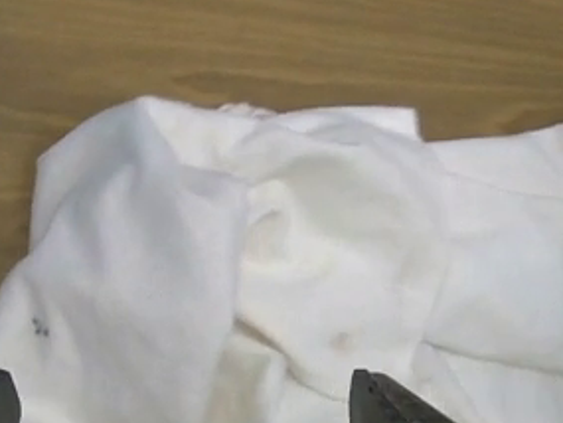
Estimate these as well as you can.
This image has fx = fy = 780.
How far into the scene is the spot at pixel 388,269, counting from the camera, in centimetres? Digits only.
36.2
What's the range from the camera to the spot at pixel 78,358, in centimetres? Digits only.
27.3
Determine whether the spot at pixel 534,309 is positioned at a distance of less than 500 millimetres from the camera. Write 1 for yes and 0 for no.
1
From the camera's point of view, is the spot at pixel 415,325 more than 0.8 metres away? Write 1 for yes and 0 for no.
0
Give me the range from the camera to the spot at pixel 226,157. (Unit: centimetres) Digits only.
31.7
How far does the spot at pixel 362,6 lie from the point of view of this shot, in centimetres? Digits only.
42.5
